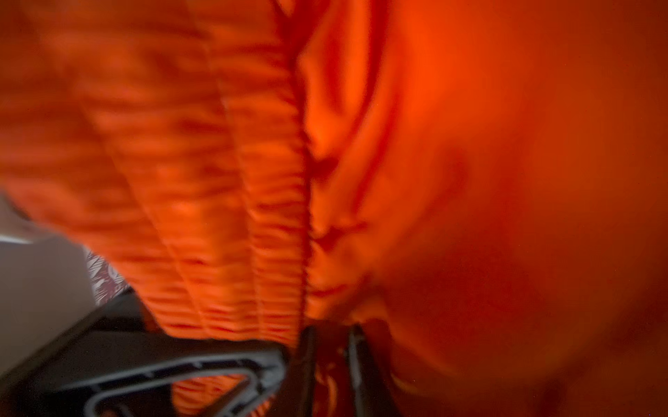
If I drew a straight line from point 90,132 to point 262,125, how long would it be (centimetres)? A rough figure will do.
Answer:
Roughly 4 cm
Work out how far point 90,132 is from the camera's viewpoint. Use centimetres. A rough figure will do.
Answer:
Roughly 5 cm
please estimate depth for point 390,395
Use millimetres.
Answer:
Roughly 62 mm
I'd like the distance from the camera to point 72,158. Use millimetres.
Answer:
Roughly 52 mm
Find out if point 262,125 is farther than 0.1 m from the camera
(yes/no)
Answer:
No
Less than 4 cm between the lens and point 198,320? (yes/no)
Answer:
No
